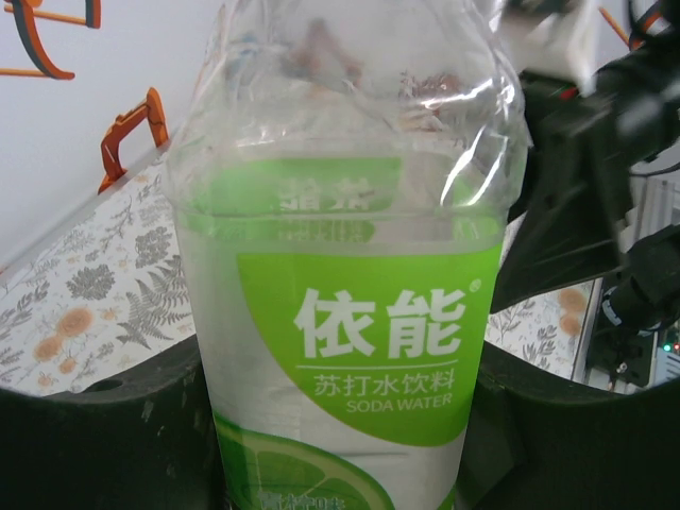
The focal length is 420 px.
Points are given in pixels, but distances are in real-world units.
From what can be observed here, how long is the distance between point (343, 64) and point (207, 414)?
0.237ft

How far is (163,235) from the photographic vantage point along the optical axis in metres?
0.613

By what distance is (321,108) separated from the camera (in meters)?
0.067

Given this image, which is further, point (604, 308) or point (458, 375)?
point (604, 308)

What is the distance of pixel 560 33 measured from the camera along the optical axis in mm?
196

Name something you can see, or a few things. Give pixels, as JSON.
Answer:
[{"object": "green soda-water bottle", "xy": [340, 319]}]

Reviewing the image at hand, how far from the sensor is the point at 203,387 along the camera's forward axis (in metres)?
0.085

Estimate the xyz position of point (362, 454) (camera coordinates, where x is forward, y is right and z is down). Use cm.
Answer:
(7.6, 0.5, 3.6)

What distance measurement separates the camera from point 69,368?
19.45 inches

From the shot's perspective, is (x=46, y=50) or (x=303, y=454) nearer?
(x=303, y=454)

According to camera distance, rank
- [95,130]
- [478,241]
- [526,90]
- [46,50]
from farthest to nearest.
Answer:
[95,130] > [46,50] > [526,90] > [478,241]

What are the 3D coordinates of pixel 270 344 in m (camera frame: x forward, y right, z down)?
(0.068, -0.011, 0.014)

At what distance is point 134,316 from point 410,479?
534mm

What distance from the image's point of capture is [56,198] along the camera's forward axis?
62.1 cm

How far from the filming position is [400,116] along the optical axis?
6.6cm

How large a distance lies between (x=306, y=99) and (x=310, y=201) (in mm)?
19

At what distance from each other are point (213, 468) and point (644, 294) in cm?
55.8

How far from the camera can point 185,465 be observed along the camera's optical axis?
7.6 centimetres
